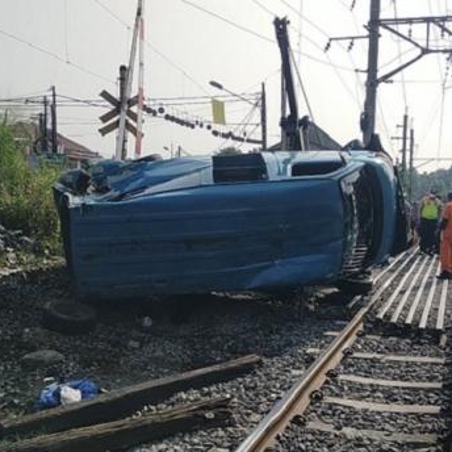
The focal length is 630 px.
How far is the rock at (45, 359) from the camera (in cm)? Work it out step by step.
Edges: (21, 359), (64, 355)
True size ≈ 35.8 cm
Size in pixels = √((64 - 21)² + (359 - 355)²) = 43 px
Depth = focal length · true size / size in pixels = 630 · 35.8 / 43 = 524.5 cm
